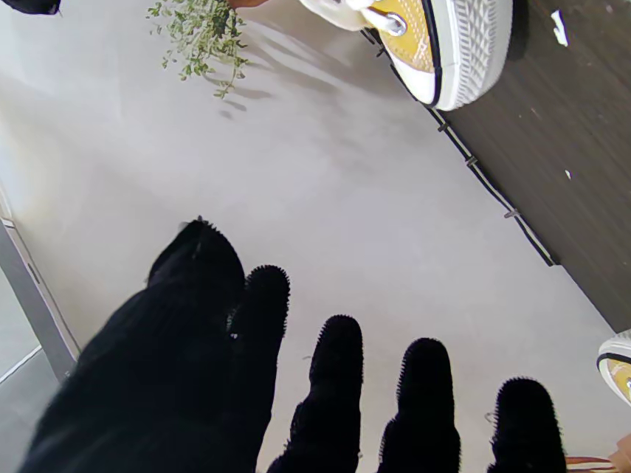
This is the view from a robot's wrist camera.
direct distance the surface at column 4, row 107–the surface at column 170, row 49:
25.2 centimetres
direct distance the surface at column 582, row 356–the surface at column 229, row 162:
45.1 centimetres
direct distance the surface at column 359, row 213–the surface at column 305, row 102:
15.0 centimetres
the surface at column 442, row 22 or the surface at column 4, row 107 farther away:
the surface at column 4, row 107
